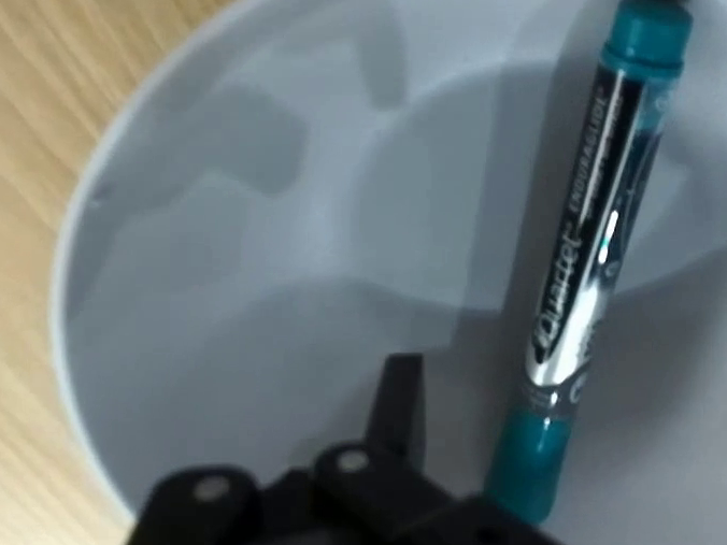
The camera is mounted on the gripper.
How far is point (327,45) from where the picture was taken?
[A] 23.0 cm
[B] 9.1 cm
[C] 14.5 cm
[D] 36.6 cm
C
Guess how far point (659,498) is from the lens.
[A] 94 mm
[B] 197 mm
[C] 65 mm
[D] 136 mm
B
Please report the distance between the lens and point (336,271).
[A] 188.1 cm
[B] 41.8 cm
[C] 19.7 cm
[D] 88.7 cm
C
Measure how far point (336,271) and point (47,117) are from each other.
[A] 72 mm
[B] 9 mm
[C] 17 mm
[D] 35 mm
A
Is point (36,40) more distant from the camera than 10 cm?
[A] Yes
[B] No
A
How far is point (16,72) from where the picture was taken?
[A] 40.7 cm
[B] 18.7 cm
B
